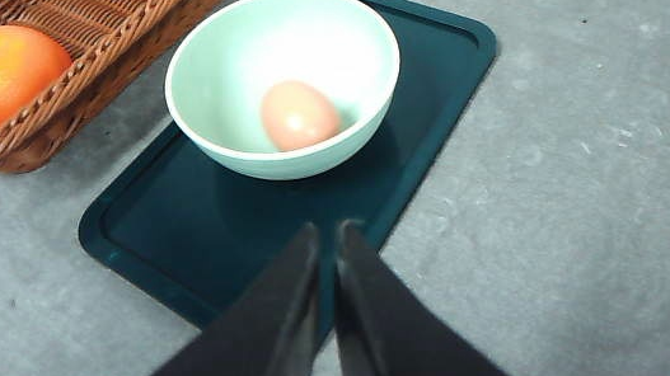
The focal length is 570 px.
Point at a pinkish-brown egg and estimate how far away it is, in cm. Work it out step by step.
Pixel: (301, 118)
Edge pixels: (263, 124), (331, 101)
Apparent size = sqrt((331 - 263)**2 + (124 - 101)**2) = 72 px
True size ~ 4.5 cm
Depth = focal length * true size / apparent size = 570 * 4.5 / 72 = 35.6 cm
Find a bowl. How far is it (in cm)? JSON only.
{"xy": [318, 37], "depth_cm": 36.9}
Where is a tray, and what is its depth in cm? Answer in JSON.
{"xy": [182, 226], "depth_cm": 33.5}
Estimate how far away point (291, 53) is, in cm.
37.6
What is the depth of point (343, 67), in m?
0.37
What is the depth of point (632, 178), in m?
0.33
